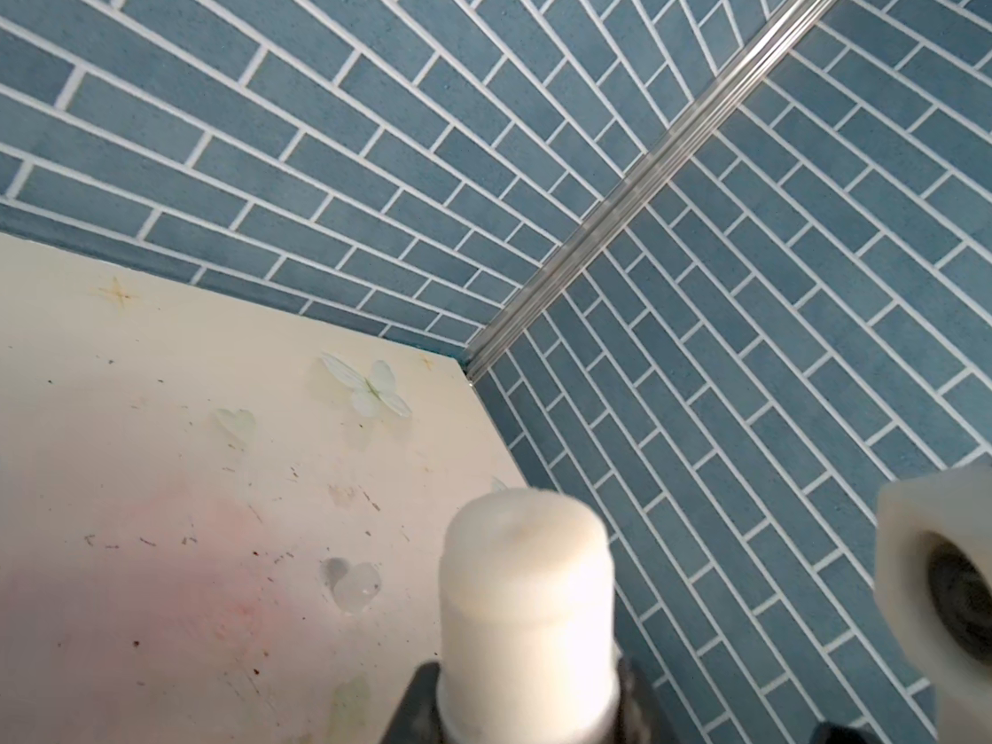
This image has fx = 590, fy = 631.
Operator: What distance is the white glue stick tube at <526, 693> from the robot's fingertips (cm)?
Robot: approx 2.5 centimetres
